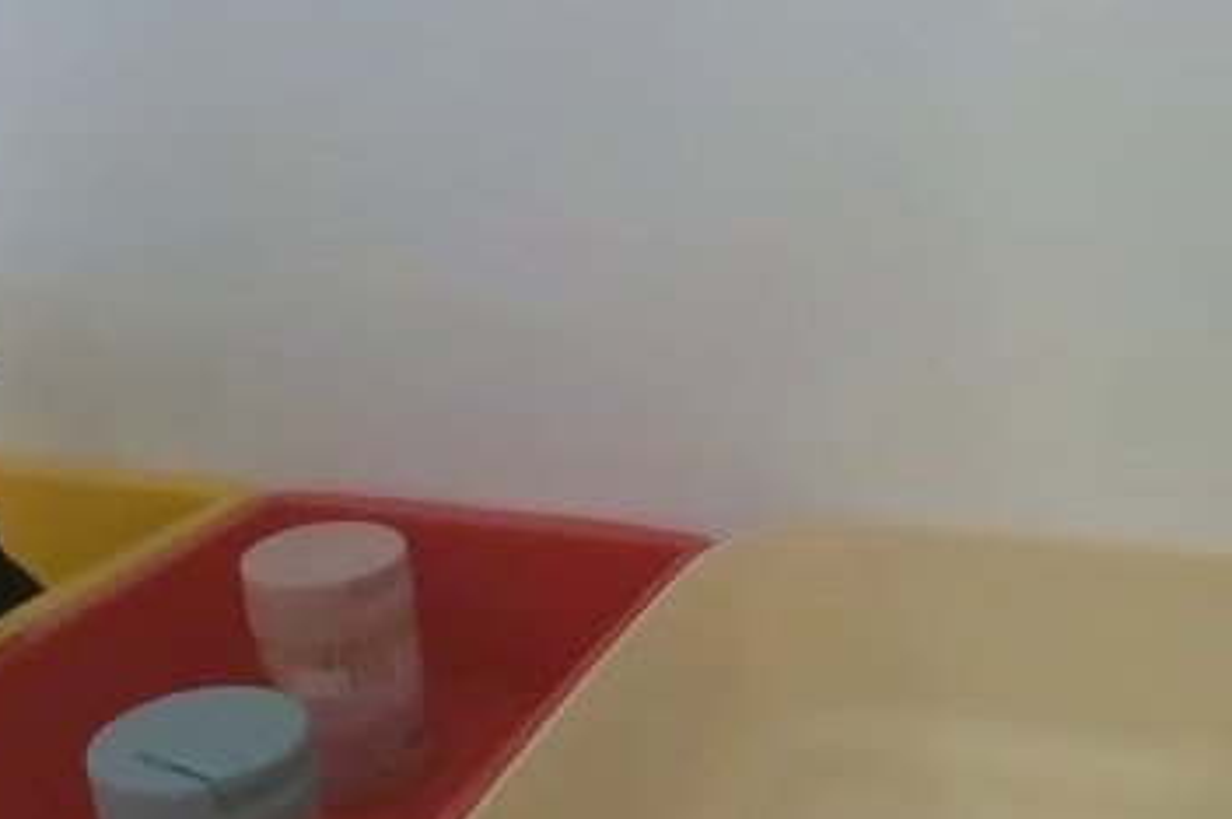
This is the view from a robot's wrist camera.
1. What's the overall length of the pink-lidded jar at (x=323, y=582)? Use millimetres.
I'd guess 88 mm.
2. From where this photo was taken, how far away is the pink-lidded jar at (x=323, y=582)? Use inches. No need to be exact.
The camera is 16 in from the pink-lidded jar at (x=323, y=582).
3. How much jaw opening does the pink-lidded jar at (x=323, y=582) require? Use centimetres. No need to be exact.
My estimate is 4 cm.
